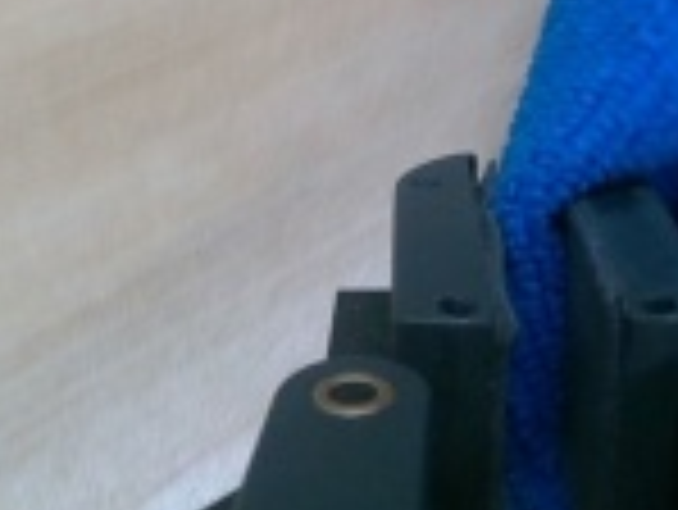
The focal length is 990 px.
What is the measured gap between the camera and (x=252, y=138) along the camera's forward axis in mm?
148

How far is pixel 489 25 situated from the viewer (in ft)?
0.513

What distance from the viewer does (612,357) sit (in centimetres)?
7.6

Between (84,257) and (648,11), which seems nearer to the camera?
(648,11)

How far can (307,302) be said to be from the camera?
0.137 meters

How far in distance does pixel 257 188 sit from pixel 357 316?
2.21 inches

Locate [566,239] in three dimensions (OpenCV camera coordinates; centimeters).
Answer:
(2.2, -0.2, 9.3)

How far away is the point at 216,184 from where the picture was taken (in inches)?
5.70

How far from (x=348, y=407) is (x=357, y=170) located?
0.077m

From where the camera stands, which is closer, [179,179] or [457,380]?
[457,380]

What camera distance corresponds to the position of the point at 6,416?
0.132 meters

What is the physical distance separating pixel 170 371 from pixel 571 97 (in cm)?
6.6

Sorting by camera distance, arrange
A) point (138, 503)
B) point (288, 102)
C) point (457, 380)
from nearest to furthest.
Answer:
point (457, 380)
point (138, 503)
point (288, 102)

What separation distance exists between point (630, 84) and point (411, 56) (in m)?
0.065

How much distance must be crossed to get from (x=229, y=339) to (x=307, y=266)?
1.5 centimetres

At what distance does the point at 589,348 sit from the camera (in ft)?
0.267

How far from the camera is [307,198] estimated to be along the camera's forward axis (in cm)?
14.4

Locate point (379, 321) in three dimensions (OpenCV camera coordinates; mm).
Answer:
(4, 6, 91)

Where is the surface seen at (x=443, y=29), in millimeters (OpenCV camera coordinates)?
(17, -36, 156)

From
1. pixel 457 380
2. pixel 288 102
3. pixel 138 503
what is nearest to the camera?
pixel 457 380

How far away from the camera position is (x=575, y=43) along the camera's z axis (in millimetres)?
98

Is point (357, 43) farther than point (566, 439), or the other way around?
point (357, 43)

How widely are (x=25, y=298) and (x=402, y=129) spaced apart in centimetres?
5.8
